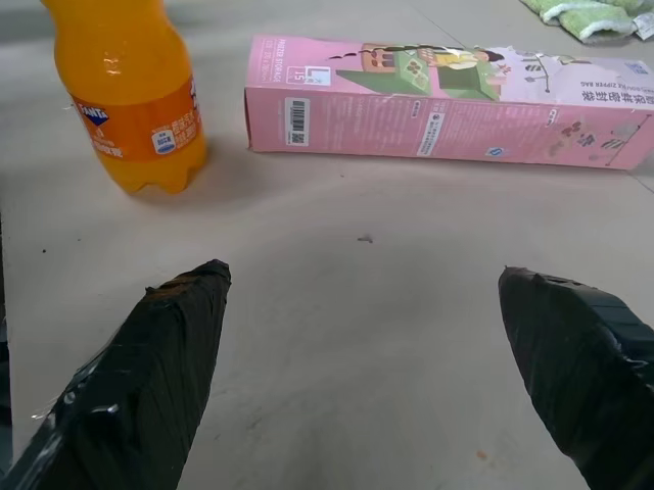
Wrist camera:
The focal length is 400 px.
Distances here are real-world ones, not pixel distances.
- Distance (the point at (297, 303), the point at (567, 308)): 5.5 in.
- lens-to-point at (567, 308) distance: 2.9 in.
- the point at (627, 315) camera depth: 2.6 in.
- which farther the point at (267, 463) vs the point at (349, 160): The point at (349, 160).
